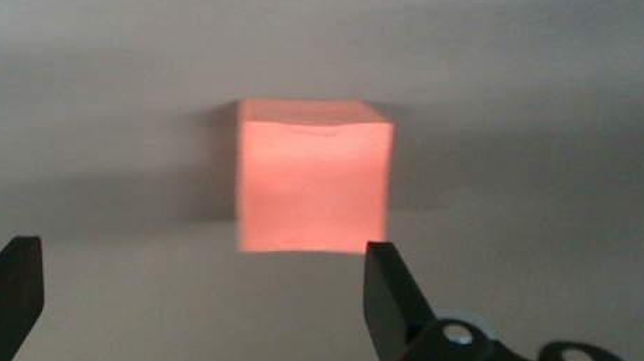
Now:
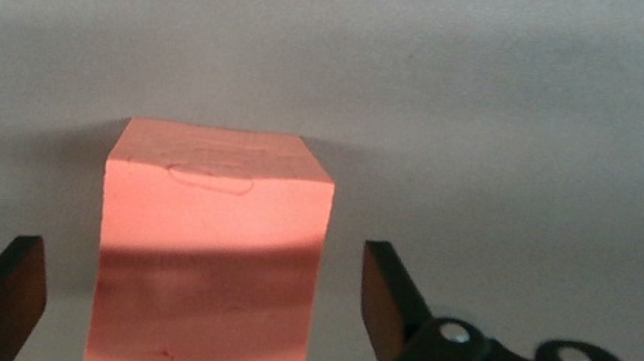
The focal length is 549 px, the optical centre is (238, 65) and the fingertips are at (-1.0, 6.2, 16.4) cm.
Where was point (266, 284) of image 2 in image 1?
[352, 199]
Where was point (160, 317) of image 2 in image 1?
[287, 221]
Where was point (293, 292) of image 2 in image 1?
[370, 206]
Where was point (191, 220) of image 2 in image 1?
[301, 155]
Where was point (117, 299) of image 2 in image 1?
[259, 211]
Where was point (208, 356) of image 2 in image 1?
[321, 242]
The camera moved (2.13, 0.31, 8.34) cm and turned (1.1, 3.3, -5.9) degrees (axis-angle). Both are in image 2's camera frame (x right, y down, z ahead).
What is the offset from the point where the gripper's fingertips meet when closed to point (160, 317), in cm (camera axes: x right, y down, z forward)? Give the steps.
Same point in image 1: (287, 221)
Lens distortion: small
With the camera's turn undone = (287, 221) rotated by (-1.1, -3.3, 5.9) degrees = (239, 235)
Shift in y = 235 − 317 = -82 px
Pixels from centre = 235 − 65 = 170 px
Depth = (focal length × move down − pixels from centre × move ahead) ÷ shift = (549 × 0.31 − 170 × 8.34) ÷ (-82) = (170.19 − 1417.8) ÷ (-82) = -1247.61 ÷ (-82) = 15.2 cm
Right of the camera = (x − centre x) × depth ÷ focal length = (160 − 238) × 15.2 ÷ 549 = -2.2 cm
Down from the camera = (y − centre y) × depth ÷ focal length = (317 − 65) × 15.2 ÷ 549 = 7.0 cm
Offset = (right, down, depth) − fingertips = (-2.2, 7.0, 15.2) − (-1.0, 6.2, 16.4) = (-1.2, 0.8, -1.2) cm
Would closing now pinch that exact spot? yes
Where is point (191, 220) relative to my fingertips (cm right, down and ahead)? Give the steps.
Same point in image 1: (301, 155)
Lens distortion: small
With the camera's turn undone = (301, 155) rotated by (-1.1, -3.3, 5.9) degrees = (259, 170)
Shift in x = 259 − 191 = 68 px
Pixels from centre = 259 − 238 = 21 px
Depth = (focal length × move right − pixels from centre × move ahead) ÷ shift = (549 × 2.13 − 21 × 8.34) ÷ 68 = (1169.37 − 175.14) ÷ 68 = 994.23 ÷ 68 = 14.6 cm
Right of the camera = (x − centre x) × depth ÷ focal length = (191 − 238) × 14.6 ÷ 549 = -1.2 cm
Down from the camera = (y − centre y) × depth ÷ focal length = (220 − 65) × 14.6 ÷ 549 = 4.1 cm
Offset = (right, down, depth) − fingertips = (-1.2, 4.1, 14.6) − (-1.0, 6.2, 16.4) = (-0.2, -2.1, -1.8) cm
Would closing now pinch that exact spot? no
